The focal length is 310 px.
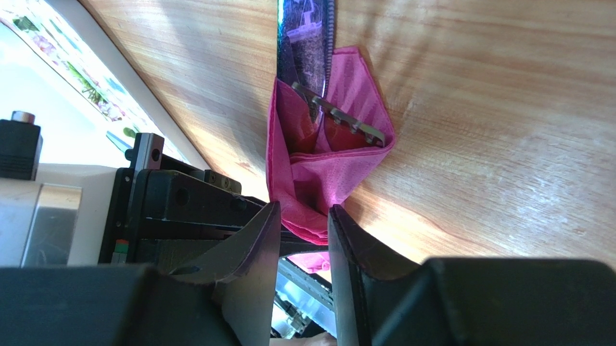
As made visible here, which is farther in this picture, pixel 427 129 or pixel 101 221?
pixel 101 221

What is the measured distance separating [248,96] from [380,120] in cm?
7.7

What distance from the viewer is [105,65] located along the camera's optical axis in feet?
0.722

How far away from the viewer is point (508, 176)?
0.092 meters

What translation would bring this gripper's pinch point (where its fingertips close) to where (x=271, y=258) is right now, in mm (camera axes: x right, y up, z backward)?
(-11, -13, 41)

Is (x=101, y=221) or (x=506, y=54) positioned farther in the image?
(x=101, y=221)

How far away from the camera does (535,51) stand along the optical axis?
0.210 ft

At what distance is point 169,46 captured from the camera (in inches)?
6.78

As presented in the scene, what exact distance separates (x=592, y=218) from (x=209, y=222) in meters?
0.140

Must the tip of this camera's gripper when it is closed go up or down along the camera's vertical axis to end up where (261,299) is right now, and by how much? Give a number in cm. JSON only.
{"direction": "down", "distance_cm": 1.9}

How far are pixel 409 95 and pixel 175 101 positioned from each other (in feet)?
0.648

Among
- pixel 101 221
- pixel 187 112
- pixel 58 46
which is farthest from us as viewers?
pixel 58 46

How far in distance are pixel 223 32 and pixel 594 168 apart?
0.431 feet

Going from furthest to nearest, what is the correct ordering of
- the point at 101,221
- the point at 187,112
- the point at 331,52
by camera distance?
1. the point at 187,112
2. the point at 101,221
3. the point at 331,52

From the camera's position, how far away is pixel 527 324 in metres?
0.029

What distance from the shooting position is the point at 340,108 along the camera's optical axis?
4.42 inches

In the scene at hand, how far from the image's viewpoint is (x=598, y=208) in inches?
3.20

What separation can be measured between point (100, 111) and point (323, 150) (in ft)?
1.359

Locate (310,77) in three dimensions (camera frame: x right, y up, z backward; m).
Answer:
(0.002, 0.034, -0.110)

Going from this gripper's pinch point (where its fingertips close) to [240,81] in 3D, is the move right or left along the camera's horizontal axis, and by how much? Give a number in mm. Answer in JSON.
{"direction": "left", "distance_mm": 30}

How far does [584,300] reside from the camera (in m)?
0.031

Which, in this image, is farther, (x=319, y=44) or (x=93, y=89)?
(x=93, y=89)

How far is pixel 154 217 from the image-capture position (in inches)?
5.08

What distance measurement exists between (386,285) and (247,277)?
3.6 centimetres

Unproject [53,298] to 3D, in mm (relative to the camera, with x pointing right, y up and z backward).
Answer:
(-26, -13, -32)

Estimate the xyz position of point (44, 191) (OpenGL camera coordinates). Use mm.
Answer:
(-72, -5, -85)

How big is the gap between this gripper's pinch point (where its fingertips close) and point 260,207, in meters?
0.034
